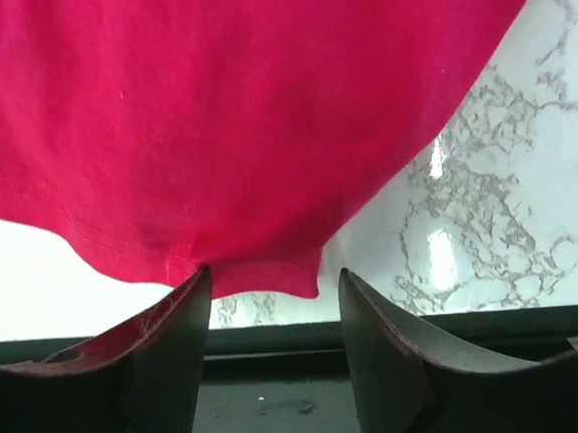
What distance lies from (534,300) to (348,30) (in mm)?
113

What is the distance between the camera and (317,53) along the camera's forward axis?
0.119m

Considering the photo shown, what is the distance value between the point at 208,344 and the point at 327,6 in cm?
14.1

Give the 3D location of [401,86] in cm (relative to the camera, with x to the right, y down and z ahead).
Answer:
(3.4, -4.0, 12.1)

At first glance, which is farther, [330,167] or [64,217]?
[64,217]

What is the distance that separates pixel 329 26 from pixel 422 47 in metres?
0.028

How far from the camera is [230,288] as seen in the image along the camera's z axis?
0.158 m

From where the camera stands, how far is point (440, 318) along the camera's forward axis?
15.0 centimetres

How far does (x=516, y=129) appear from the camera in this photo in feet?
0.409

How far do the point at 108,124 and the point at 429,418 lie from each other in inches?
5.05

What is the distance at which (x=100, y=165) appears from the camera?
13.8cm

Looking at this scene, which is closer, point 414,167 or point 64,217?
point 414,167

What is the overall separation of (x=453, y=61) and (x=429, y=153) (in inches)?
1.14

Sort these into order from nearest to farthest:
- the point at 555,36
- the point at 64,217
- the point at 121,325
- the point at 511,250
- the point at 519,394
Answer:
1. the point at 519,394
2. the point at 121,325
3. the point at 555,36
4. the point at 511,250
5. the point at 64,217

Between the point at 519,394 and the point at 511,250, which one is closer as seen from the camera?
the point at 519,394

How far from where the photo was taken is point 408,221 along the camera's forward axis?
0.460 feet

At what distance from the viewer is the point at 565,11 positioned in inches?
4.46

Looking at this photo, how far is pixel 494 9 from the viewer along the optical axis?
0.112 metres

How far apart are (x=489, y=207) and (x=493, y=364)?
0.083 m

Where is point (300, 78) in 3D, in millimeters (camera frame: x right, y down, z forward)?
(3, -42, 121)

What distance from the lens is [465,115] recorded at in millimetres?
126

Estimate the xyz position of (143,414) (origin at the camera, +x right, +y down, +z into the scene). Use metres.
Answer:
(-0.028, 0.038, 0.074)

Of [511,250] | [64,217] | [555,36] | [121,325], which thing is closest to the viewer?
[121,325]
